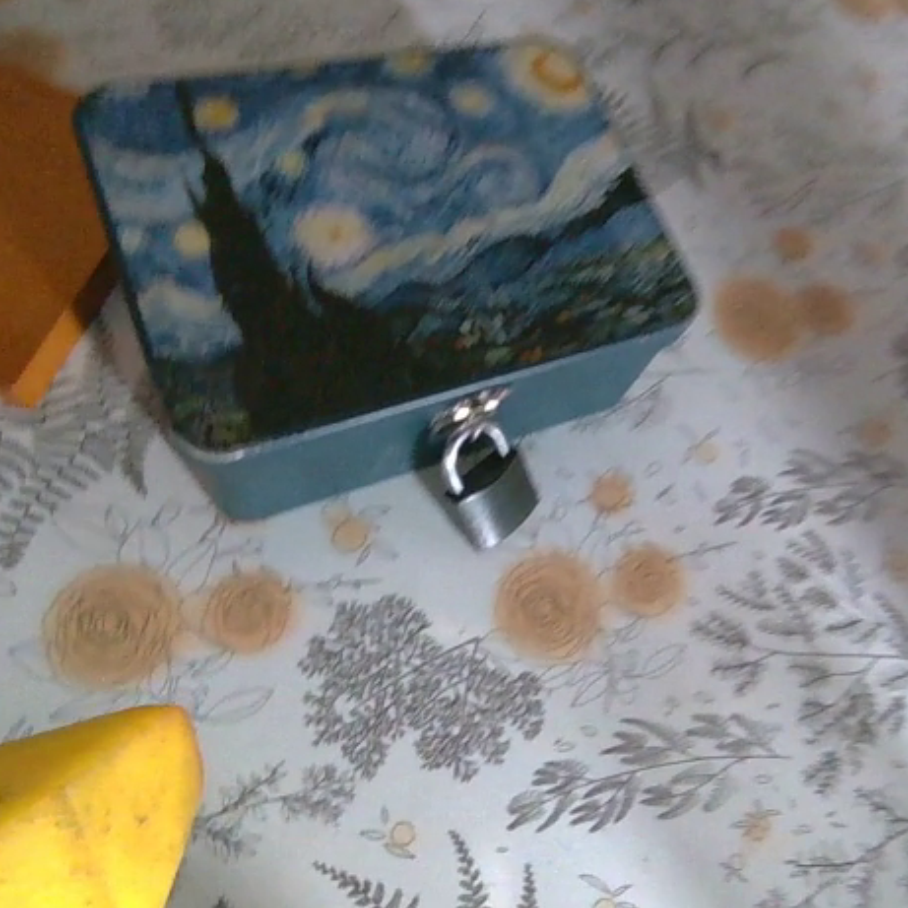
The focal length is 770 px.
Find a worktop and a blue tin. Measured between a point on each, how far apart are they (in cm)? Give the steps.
Worktop: at (869, 574), depth: about 33.4 cm
Blue tin: at (377, 239), depth: about 24.0 cm
Offset in the image plane: about 22.7 cm
Depth offset = 33.4 - 24.0 = 9.4 cm
Distance = sqrt(offset in the image plane^2 + depth offset^2) = sqrt(22.7^2 + 9.4^2) = 24.6 cm
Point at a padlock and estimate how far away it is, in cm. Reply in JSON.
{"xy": [481, 485], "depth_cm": 27.1}
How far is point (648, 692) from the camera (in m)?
0.29
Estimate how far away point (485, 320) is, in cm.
24.1
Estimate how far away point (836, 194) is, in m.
0.41
